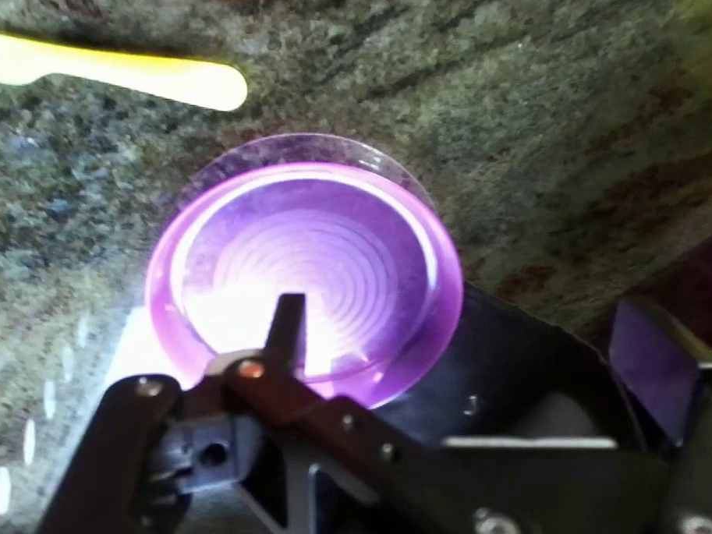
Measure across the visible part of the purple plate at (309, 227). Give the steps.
True size ~ 18.2 cm
Opposite edges: (150, 263), (461, 296)
Apparent size = sqrt((461 - 150)**2 + (296 - 263)**2) = 313 px
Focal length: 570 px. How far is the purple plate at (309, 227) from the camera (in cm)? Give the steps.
Depth = focal length * true size / apparent size = 570 * 18.2 / 313 = 33.1 cm
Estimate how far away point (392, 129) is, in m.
0.310
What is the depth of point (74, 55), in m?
0.271
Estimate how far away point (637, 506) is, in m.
0.082
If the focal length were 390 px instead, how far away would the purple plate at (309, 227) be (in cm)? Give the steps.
Depth = focal length * true size / apparent size = 390 * 18.2 / 313 = 22.7 cm
